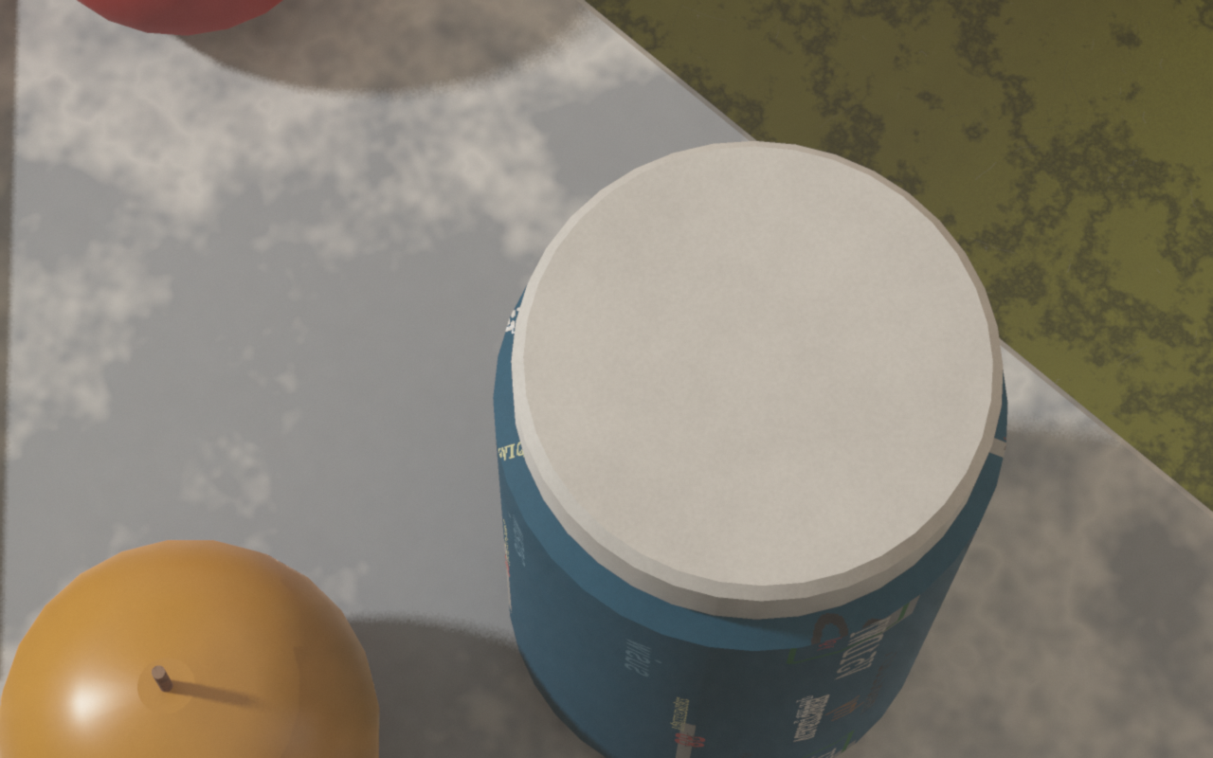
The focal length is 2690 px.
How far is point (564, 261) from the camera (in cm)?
45.2
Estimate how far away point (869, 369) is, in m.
0.45
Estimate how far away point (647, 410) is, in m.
0.44
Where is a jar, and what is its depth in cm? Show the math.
Position in the image: (741, 452)
Edges: (497, 449), (1004, 449)
Size in pixels = 1004 − 497 = 507 px
True size ≈ 8.7 cm
Distance from the camera = focal length × true size / size in pixels = 2690 × 8.7 / 507 = 46.2 cm
